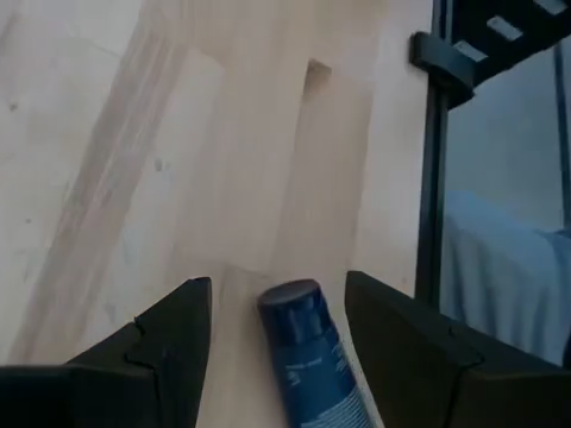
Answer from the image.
For alignment with the small dark blue plastic tube at [306, 354], what lateral step should the arm take?
Answer: right 16 millimetres
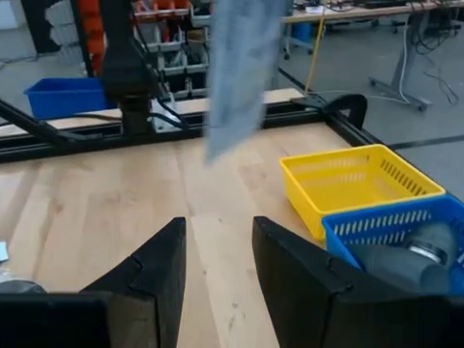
For alignment with the grey bottle at [414, 253], what lateral step should the arm take?
A: left 168 millimetres B: right 168 millimetres
Answer: B
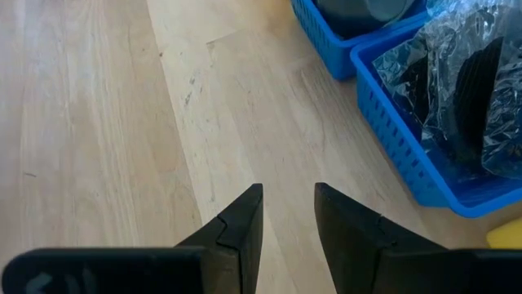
For alignment with the blue bins at [408, 131], what lateral step should the arm take?
A: left 67 millimetres B: right 67 millimetres
Answer: B
